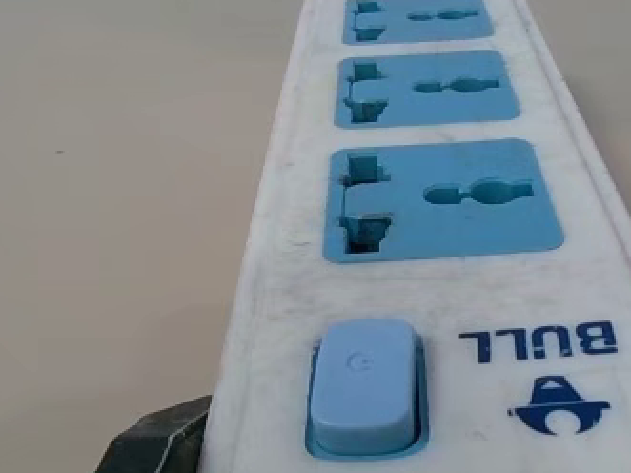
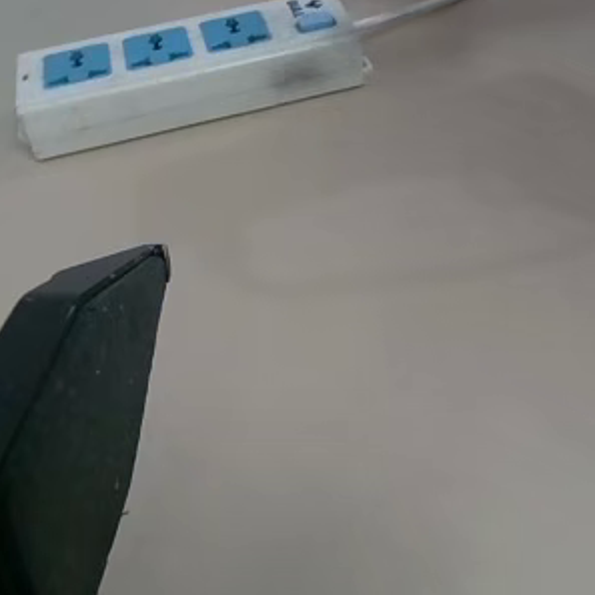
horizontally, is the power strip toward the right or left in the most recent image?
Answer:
left
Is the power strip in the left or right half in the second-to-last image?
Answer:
right
